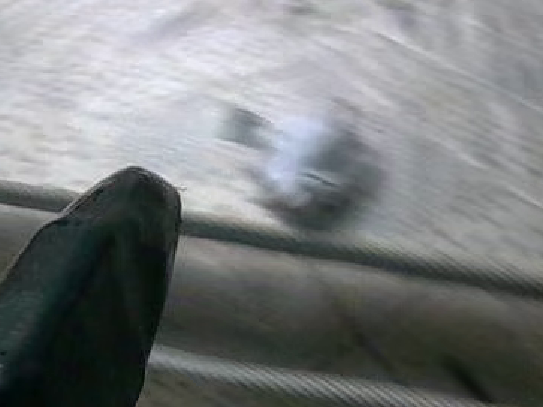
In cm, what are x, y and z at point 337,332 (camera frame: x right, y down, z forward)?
(3.3, 6.4, 30.2)

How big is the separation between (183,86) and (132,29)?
127 mm

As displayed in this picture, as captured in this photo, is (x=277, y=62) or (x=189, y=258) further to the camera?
(x=277, y=62)

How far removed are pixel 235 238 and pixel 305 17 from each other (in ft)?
1.095

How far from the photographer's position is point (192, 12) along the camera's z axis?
57.7 centimetres

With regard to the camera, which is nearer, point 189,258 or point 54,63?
point 189,258

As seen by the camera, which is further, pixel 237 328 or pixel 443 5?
pixel 443 5

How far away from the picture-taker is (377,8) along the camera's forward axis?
606 millimetres

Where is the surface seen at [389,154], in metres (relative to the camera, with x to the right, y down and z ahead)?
(0.073, -0.030, 0.373)

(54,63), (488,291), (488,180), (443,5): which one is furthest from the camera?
(443,5)

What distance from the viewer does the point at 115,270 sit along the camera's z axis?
76 millimetres

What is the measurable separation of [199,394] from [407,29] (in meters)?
0.385

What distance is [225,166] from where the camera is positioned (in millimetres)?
360

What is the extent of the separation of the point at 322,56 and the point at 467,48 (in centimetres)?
13.4

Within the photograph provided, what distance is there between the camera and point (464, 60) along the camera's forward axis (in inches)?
19.78

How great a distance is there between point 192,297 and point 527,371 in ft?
0.551

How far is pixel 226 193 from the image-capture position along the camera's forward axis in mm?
338

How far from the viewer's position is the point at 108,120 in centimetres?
40.5

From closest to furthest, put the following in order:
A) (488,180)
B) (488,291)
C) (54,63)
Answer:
(488,291) → (488,180) → (54,63)

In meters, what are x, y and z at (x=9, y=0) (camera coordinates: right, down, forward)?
(-0.245, -0.191, 0.591)

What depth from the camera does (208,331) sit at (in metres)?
0.318

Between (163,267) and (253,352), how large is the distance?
22.6cm

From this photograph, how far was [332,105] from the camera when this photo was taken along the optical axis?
425 millimetres
